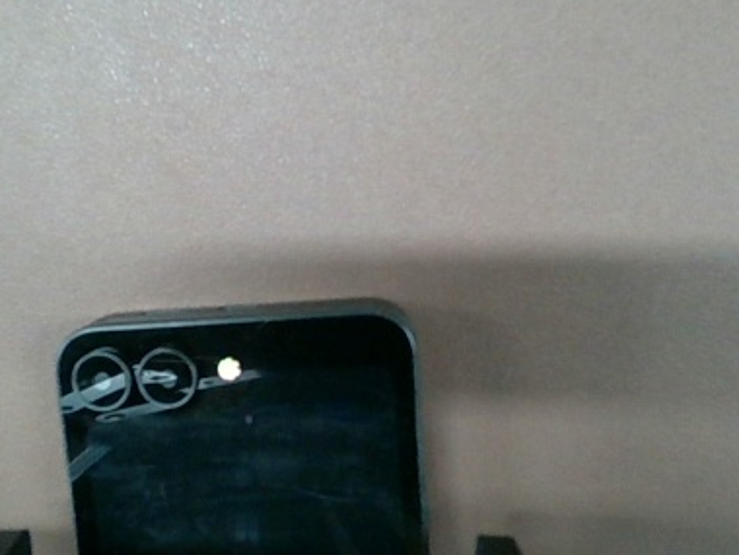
For alignment with the small black squarish phone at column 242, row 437, what lateral step should the arm take? (Unit: metres)
left 0.003 m
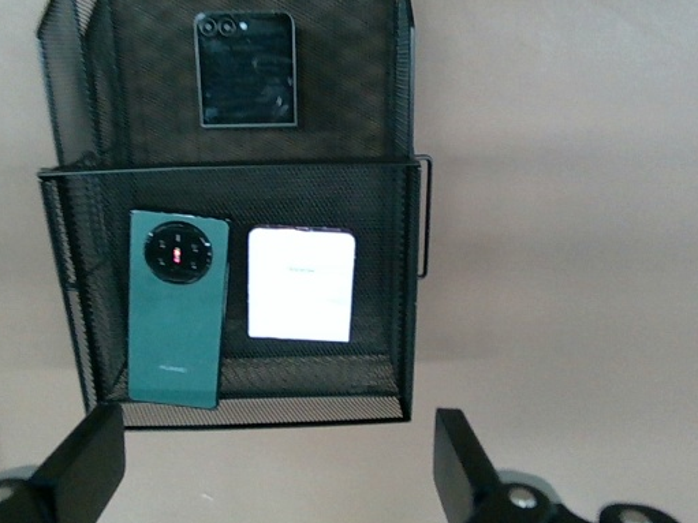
For alignment with the black phone at column 243, row 48, what lateral step should the arm take?
(A) left 0.042 m
(B) right 0.042 m
(A) left 0.042 m
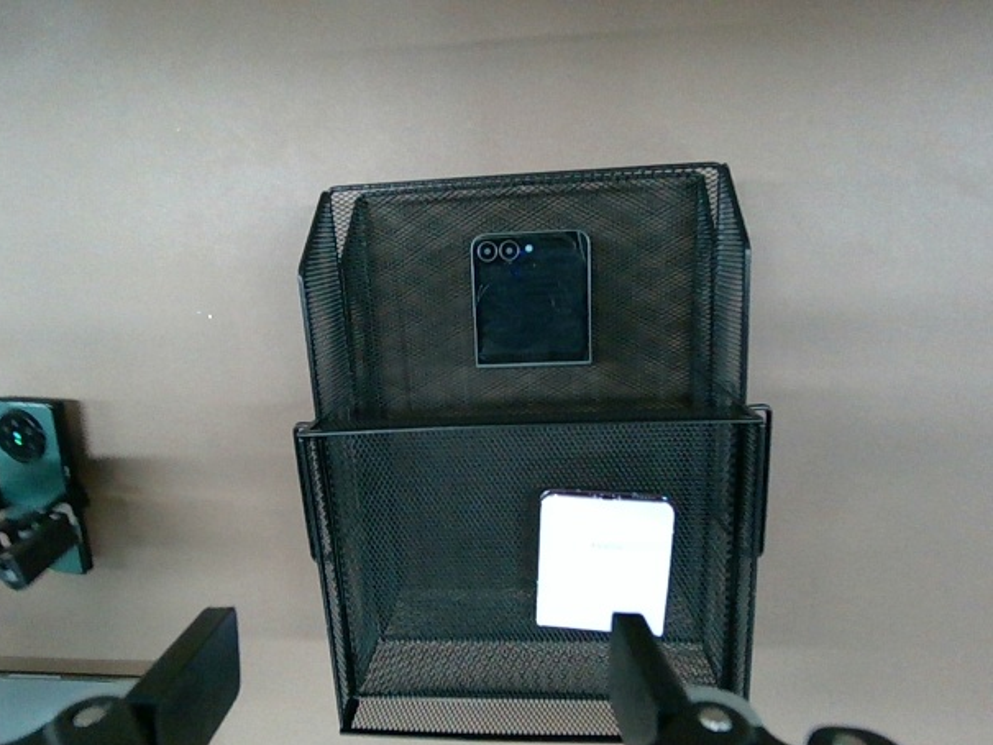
For alignment with the black phone at column 530, row 278, what lateral step should the arm take?
(A) right 0.049 m
(B) left 0.049 m
(A) right 0.049 m
